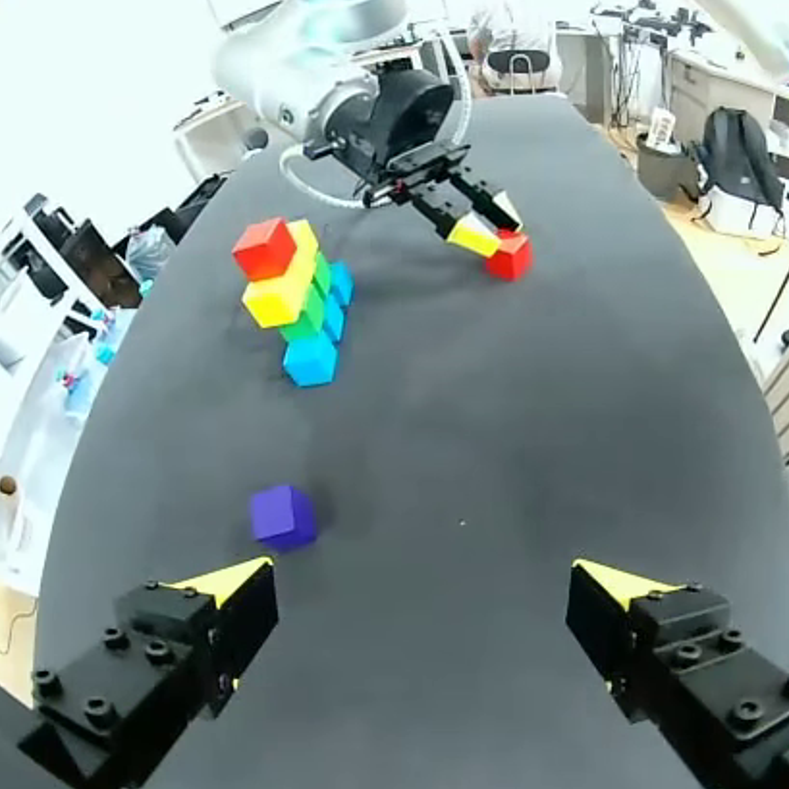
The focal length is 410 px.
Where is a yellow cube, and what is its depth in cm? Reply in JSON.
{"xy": [274, 301], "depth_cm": 25.2}
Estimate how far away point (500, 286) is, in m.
0.33
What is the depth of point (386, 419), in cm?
28.5
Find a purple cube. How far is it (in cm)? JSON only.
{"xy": [282, 516], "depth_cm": 23.0}
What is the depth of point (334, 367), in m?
0.32
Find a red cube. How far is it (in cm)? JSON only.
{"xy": [267, 245], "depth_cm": 23.0}
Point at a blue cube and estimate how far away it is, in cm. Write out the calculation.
Position in the image: (309, 361)
Edges: (304, 338), (318, 384)
Apparent span = √((318 − 304)² + (384 − 338)²) = 48 px
True span ≈ 3.7 cm
Distance from the camera = focal length × true span / apparent span = 410 × 3.7 / 48 = 31.6 cm
